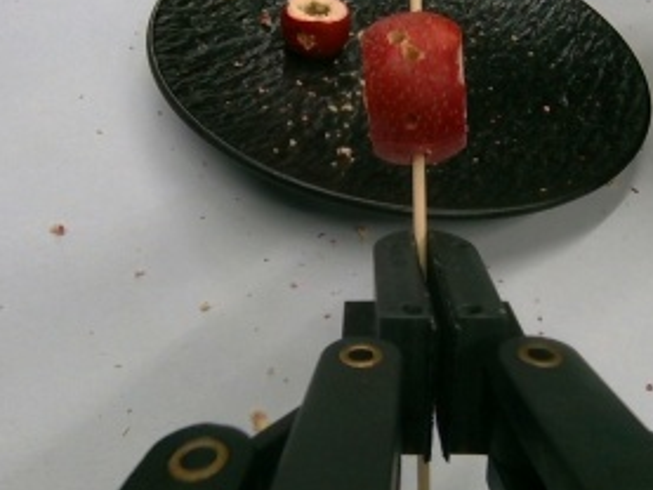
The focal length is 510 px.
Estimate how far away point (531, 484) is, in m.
0.06
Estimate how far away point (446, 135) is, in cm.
8.9
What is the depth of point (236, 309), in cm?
15.2
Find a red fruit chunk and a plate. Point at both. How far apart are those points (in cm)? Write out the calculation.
Red fruit chunk: pixel (411, 41), depth ~ 8.4 cm
Plate: pixel (559, 107), depth ~ 21.5 cm
Offset in the image plane ~ 7.7 cm
Depth offset = 21.5 - 8.4 = 13.1 cm
Total distance = sqrt(offset in the image plane**2 + depth offset**2) = sqrt(7.7**2 + 13.1**2) = 15.2 cm
